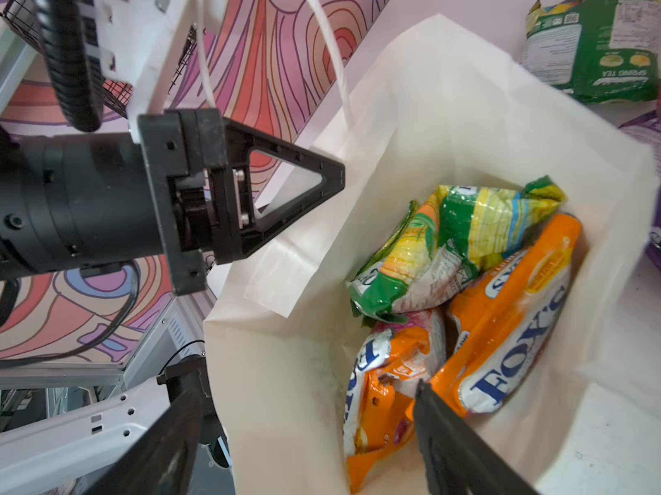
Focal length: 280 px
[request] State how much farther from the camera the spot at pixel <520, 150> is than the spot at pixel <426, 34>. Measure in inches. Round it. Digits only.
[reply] 1
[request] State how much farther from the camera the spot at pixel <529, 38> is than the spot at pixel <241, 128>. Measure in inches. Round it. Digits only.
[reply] 9
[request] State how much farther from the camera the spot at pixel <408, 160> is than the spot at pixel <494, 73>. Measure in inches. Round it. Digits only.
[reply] 2
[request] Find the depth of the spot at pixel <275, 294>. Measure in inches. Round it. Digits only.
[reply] 8
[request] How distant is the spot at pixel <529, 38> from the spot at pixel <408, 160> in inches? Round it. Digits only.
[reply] 12
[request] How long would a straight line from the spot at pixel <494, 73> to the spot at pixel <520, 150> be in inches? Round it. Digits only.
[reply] 2
